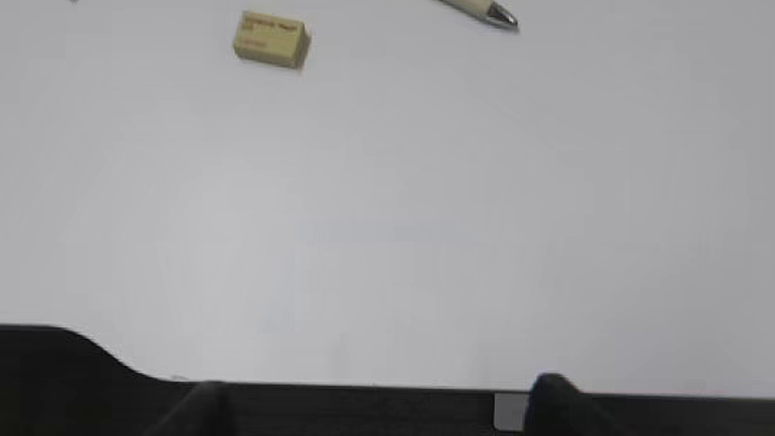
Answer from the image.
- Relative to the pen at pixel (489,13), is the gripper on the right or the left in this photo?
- Left.
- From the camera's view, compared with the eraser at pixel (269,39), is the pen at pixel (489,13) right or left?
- Right.
